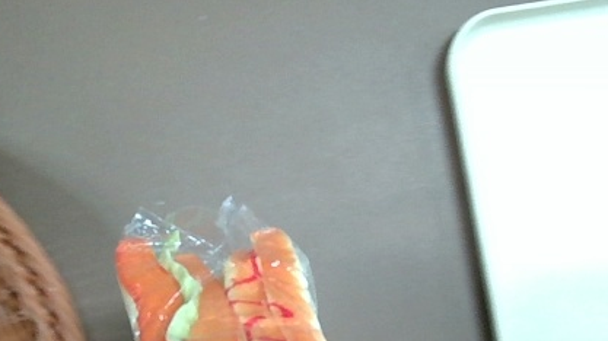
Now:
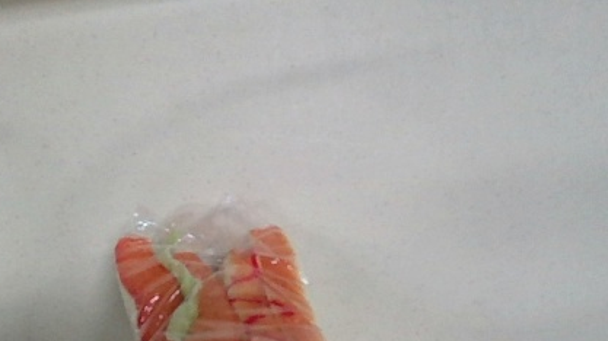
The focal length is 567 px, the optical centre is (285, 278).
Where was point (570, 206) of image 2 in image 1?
out of view
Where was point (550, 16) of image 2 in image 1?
out of view
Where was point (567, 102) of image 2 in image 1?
out of view
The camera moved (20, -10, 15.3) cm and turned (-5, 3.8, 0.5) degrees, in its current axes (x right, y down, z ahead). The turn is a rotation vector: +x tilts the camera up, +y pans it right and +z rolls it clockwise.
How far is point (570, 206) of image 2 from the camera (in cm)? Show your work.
Match in image 1: out of view, so can't triangulate
Depth by eye ≈ 21.7 cm
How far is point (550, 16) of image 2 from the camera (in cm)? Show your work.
Match in image 1: out of view, so can't triangulate
Depth by eye ≈ 20.8 cm
